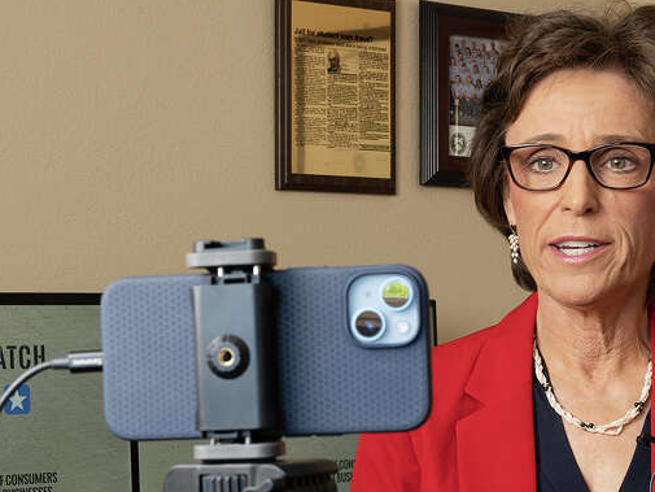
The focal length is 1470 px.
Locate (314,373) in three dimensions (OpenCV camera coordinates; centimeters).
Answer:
(-1, 7, 85)

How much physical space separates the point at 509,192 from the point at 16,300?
0.80 meters

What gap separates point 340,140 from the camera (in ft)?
8.77

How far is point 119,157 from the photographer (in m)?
2.43

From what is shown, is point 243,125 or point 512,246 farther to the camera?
point 243,125

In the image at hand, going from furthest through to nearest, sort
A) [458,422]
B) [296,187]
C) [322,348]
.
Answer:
[296,187] > [458,422] > [322,348]

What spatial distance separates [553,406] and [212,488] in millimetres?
897

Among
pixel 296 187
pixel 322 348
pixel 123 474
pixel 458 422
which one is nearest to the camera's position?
pixel 322 348

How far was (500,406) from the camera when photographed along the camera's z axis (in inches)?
64.2

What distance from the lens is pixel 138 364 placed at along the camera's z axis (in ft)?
2.84

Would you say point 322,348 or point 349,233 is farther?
point 349,233

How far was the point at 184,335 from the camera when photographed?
0.85 m

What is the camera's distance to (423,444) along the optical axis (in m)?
1.62

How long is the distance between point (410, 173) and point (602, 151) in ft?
3.82

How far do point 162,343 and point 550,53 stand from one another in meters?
0.94

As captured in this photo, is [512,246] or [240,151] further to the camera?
[240,151]

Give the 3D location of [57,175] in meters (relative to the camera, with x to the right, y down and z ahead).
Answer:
(-0.43, -0.11, 2.36)

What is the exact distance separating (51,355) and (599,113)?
0.92 metres

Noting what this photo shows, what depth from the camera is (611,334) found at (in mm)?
1669

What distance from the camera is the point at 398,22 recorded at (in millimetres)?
2785

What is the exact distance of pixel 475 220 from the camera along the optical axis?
2848mm

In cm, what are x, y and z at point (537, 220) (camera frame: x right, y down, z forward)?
(23, -3, 163)

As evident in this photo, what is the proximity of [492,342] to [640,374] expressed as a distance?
0.57 feet
